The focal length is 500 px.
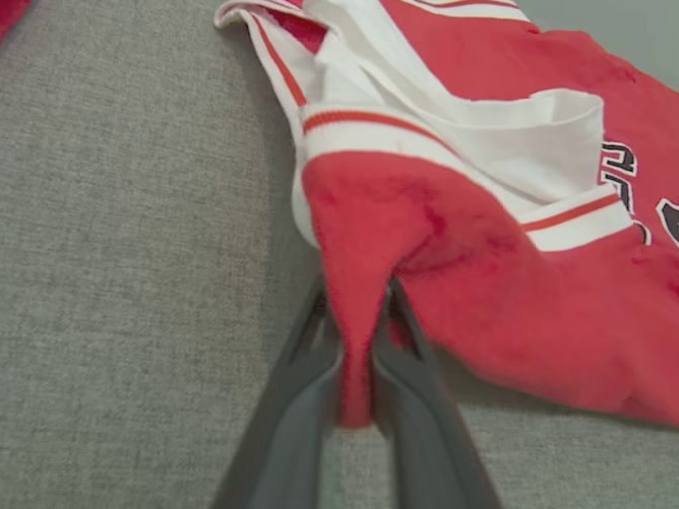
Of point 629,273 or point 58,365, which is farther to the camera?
point 629,273

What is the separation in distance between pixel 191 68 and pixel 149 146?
4.1cm

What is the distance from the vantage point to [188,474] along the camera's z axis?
11.6cm

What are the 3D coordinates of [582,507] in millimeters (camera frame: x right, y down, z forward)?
(76, 79, 151)

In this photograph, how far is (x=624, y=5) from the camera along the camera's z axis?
2.186 feet

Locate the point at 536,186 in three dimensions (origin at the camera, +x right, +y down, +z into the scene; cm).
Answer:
(7.5, -2.6, 19.0)

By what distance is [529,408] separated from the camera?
15.9cm

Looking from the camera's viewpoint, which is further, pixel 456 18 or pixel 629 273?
pixel 456 18

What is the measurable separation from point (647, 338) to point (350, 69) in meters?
0.153

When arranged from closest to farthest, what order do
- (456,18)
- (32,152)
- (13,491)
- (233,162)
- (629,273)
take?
(13,491), (32,152), (233,162), (629,273), (456,18)

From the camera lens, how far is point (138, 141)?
0.154m

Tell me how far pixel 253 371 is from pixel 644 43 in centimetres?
82.0

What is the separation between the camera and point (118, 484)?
110mm

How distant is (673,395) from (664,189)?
126 millimetres

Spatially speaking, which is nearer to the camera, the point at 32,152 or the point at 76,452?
the point at 76,452

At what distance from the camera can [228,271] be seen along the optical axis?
14.3 cm

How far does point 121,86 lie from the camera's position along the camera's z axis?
16.3 centimetres

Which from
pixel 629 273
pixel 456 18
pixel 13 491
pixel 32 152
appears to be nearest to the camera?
pixel 13 491

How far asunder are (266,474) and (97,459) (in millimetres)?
71

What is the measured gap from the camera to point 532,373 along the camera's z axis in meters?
0.145

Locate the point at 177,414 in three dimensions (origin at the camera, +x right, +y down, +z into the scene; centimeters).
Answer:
(-4.0, 3.9, 12.1)

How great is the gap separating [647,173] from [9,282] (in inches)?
11.26

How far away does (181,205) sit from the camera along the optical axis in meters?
0.148
